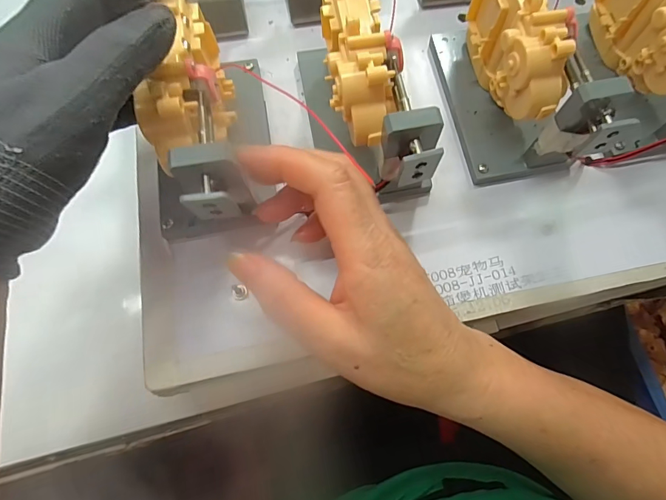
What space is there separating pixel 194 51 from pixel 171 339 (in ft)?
0.524

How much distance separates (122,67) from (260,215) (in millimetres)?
90

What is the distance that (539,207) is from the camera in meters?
0.257

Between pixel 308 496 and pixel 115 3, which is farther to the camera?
pixel 308 496

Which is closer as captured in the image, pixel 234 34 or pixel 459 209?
pixel 459 209

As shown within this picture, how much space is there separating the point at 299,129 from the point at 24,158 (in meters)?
0.165

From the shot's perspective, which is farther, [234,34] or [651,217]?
[234,34]

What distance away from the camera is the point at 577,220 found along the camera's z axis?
0.834 ft

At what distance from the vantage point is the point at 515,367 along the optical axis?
0.688ft

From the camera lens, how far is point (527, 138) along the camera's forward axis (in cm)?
25.8

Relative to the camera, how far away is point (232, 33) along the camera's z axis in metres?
0.299

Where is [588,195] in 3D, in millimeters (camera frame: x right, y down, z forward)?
(172, -37, 259)

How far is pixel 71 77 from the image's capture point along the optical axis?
0.159m

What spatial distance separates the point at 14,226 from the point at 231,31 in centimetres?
20.6

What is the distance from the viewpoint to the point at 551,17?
199 millimetres

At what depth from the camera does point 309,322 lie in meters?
0.186

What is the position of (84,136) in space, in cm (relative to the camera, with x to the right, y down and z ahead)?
(-9.3, -4.4, 16.4)

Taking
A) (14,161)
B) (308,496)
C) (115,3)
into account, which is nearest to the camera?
(14,161)

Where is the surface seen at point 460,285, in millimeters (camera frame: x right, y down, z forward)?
(79, 21, 249)

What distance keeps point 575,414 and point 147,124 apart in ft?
0.852

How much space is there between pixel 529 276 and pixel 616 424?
0.292 feet

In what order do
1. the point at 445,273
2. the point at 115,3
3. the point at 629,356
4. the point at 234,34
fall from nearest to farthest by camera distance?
the point at 115,3, the point at 445,273, the point at 234,34, the point at 629,356

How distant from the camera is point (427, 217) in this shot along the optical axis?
0.263 m
